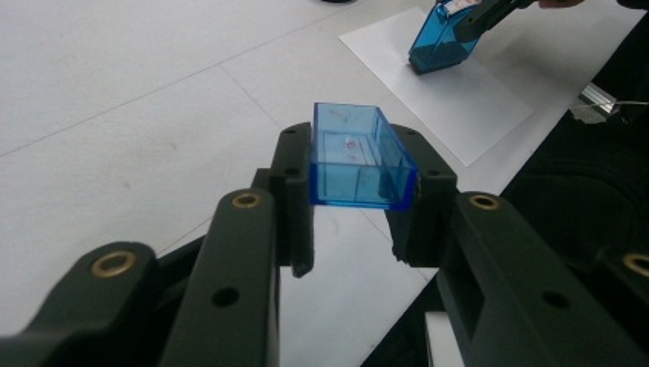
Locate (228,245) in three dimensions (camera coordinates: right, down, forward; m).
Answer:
(-0.019, 0.012, 0.066)

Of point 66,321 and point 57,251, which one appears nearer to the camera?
point 66,321

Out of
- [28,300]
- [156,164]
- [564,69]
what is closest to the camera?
[28,300]

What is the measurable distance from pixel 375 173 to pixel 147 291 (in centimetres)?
6.1

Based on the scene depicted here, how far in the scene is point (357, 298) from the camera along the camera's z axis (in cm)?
17.6

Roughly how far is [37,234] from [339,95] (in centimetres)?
19.2

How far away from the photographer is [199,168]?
0.19 m

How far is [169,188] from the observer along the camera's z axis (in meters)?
0.18

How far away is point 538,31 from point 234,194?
1.329 ft

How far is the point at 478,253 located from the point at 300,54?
0.22 m

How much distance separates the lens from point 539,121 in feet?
0.93

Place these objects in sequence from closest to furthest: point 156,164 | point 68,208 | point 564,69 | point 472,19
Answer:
point 68,208 < point 156,164 < point 472,19 < point 564,69

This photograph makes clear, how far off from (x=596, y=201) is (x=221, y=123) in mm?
274

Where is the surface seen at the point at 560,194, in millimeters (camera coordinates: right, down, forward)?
(180, 9, 248)

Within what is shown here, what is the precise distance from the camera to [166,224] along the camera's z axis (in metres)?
0.17

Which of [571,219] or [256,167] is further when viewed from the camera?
[571,219]

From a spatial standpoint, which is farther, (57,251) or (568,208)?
(568,208)

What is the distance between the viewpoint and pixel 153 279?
0.207 ft

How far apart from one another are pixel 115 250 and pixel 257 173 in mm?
41

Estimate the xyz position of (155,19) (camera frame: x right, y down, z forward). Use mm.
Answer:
(-121, -118, 237)

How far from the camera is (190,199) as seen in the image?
180 millimetres

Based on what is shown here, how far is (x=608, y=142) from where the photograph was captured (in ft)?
1.04

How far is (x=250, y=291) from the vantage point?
0.06 m
